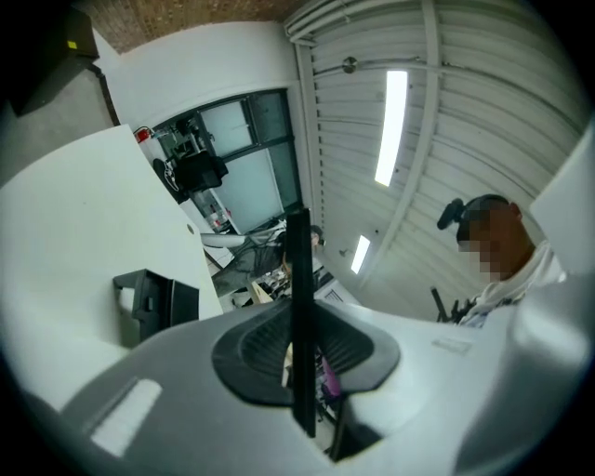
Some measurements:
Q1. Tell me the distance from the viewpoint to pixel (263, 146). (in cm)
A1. approx. 218.1 cm

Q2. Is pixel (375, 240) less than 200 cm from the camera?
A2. no

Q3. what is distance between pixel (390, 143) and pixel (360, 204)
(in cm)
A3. approx. 130.8 cm

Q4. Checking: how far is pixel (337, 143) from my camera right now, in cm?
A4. approx. 203.5 cm

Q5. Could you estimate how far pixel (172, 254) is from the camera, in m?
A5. approx. 0.331 m

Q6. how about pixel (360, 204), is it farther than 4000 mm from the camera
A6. no

